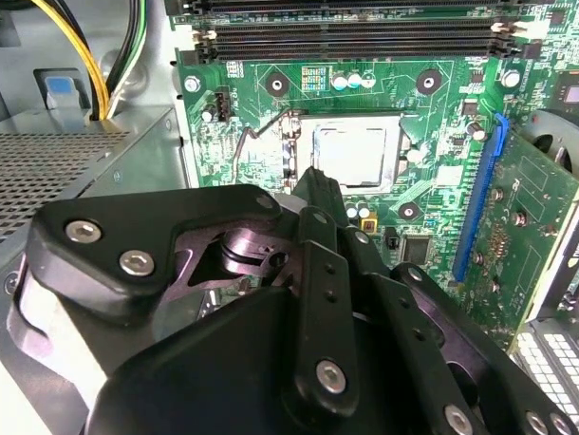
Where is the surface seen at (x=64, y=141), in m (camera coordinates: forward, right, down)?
(0.168, -0.102, -0.034)

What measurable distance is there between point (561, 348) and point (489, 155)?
0.150 metres

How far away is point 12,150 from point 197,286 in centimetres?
12.1

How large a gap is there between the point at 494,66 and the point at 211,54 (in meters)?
0.135

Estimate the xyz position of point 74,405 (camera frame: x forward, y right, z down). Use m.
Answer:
(0.120, -0.070, 0.061)

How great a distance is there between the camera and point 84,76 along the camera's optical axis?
0.203 meters

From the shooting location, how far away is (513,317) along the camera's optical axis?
175 millimetres

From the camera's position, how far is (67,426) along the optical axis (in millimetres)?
117

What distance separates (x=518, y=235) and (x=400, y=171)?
67mm

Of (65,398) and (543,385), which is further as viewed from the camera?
(543,385)

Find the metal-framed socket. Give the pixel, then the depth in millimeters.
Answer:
(296,148), 205 millimeters

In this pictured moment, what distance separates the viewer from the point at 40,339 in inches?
2.99

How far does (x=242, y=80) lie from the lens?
0.624 ft

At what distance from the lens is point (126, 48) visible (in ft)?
0.575

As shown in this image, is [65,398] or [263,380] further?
[65,398]

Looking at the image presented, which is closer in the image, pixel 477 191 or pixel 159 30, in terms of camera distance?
pixel 159 30

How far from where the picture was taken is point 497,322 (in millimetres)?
190

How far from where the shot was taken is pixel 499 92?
18.5 centimetres
